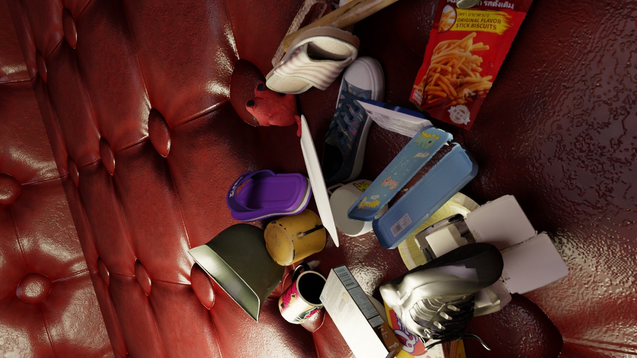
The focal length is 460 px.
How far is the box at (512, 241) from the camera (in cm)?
63.8
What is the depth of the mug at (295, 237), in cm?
95.3
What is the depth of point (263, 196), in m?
0.939
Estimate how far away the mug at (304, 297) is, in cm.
101.0
